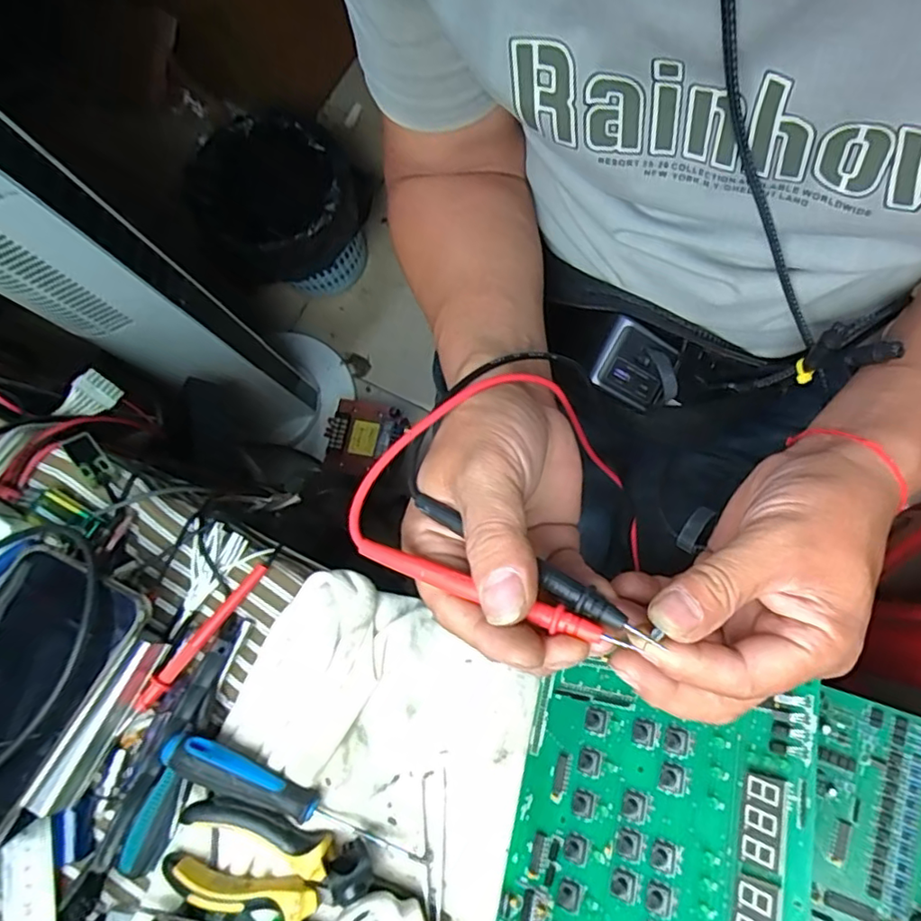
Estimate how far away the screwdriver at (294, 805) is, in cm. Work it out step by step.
Edge pixels: (164, 745), (428, 858)
Physical span parallel to the image plane ≈ 16.7 cm
Span in pixels = √((428 - 164)² + (858 - 745)²) = 287 px
Focal length ≈ 600 px
Depth = focal length · physical span / span in pixels = 600 · 16.7 / 287 = 34.9 cm
